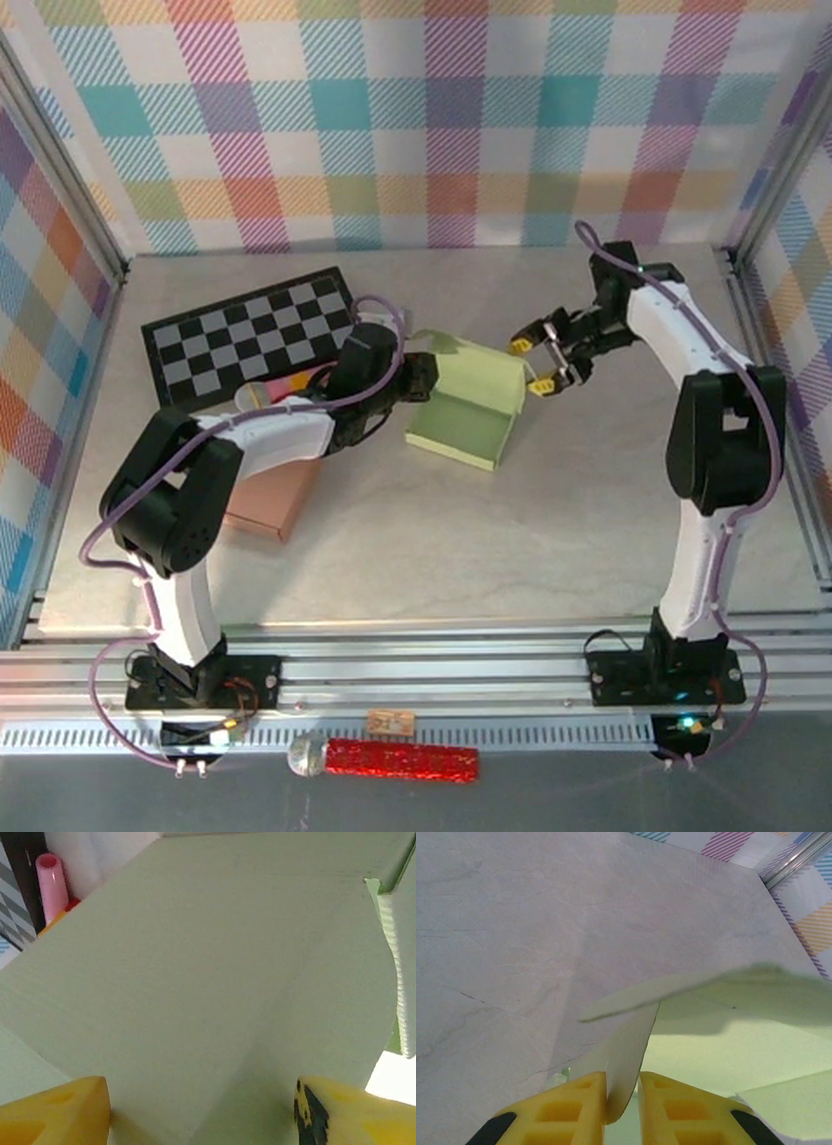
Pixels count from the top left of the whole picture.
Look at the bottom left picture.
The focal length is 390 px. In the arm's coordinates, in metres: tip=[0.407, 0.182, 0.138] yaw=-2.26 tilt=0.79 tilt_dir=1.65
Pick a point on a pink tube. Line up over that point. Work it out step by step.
Pink tube: at (50, 880)
Spot straight below the gripper: (201, 1095)
Gap right in the picture ≈ -0.250 m
Gap up in the picture ≈ -0.165 m (measured in the arm's xy plane; from this camera angle, the point appears above the landing spot)
Picture right, in the arm's axes = (cos(yaw), sin(yaw)) = (cos(-2.26), sin(-2.26)) = (-0.636, -0.772)
Picture up, in the arm's axes = (-sin(yaw), cos(yaw)) = (0.772, -0.636)
Move = gap right · picture right + gap up · picture up = -0.250 · (-0.636, -0.772) + (-0.165) · (0.772, -0.636) = (0.032, 0.298) m
Goal = tip + move = (0.407, 0.182) + (0.032, 0.298) = (0.439, 0.480) m
Distance to move = √(0.032² + 0.298²) = 0.300 m
Lined up already (within 0.02 m)? 0.300 ≥ 0.02, so no
